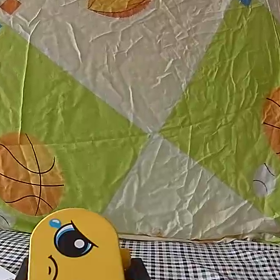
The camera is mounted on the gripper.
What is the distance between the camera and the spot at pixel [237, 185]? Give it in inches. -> 19.6
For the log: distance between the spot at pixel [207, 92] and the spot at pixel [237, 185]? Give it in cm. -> 18.7
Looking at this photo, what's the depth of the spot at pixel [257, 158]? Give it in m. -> 0.504
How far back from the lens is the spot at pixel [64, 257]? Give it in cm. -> 9.1
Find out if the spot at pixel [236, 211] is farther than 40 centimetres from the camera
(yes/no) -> Yes
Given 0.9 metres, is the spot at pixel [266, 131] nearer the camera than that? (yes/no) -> Yes
